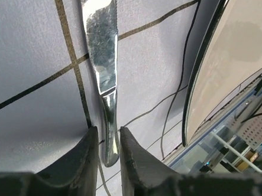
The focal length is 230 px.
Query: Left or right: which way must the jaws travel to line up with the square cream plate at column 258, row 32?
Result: Right
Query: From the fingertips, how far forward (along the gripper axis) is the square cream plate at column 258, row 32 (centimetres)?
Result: Roughly 10.9cm
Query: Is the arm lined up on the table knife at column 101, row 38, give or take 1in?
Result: Nope
